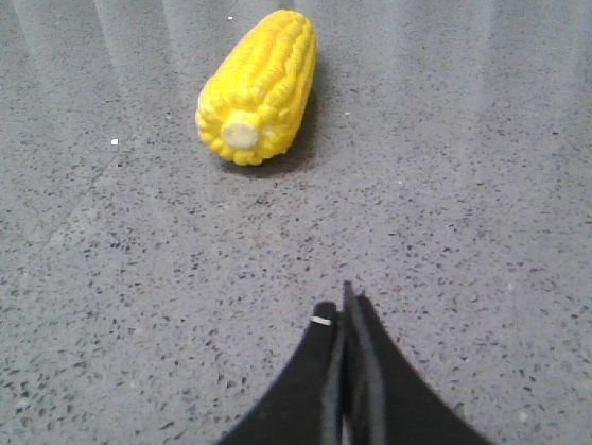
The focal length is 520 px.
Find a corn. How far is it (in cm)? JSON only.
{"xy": [253, 102], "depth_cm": 23.8}
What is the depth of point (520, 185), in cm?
25.1
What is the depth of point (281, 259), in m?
0.209
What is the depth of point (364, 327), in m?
0.098
